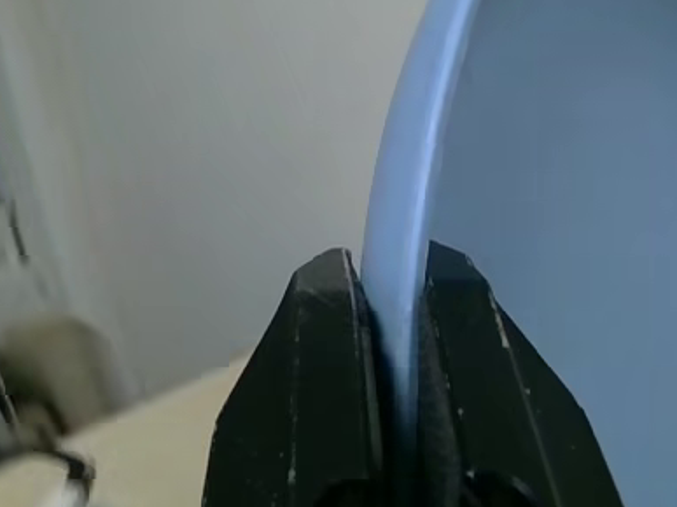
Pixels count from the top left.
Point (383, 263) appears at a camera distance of 0.076 m.
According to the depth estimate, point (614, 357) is 0.149 m from the camera.
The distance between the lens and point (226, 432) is 0.064 m.
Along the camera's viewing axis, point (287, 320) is 0.073 m out.
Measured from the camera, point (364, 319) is 0.074 m away.
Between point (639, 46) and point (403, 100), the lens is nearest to point (403, 100).
